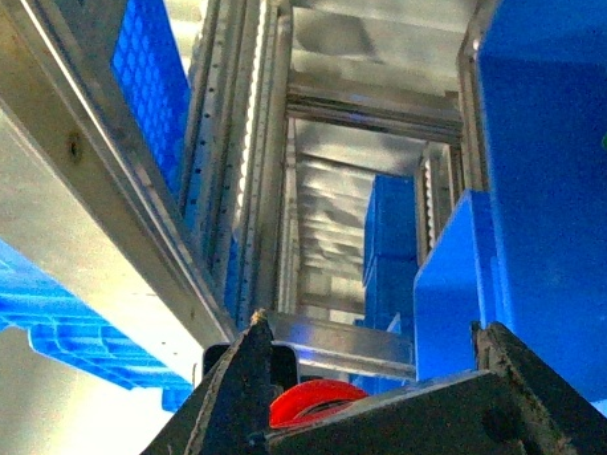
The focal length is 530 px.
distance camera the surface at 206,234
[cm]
63.4 cm
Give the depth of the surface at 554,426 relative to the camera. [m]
0.068 m
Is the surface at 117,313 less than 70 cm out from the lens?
yes
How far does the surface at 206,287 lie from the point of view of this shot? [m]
0.407 m
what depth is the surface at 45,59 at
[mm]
216 mm
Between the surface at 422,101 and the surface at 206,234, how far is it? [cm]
87.5 cm
